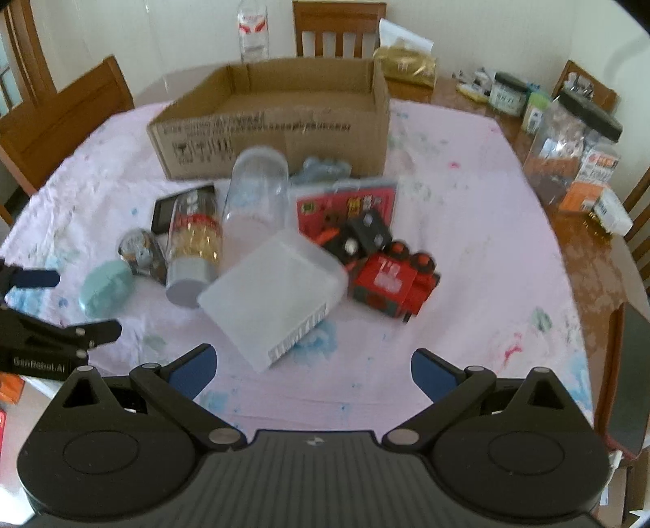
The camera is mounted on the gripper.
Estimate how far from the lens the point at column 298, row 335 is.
About 7.3 inches.
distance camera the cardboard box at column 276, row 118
About 9.7 inches.
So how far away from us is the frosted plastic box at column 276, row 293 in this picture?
About 7.4 inches.
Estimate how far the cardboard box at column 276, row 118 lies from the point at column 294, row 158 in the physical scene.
About 1.8 inches.
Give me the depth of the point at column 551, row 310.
About 8.1 inches.
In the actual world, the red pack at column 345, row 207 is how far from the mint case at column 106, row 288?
About 8.2 inches.
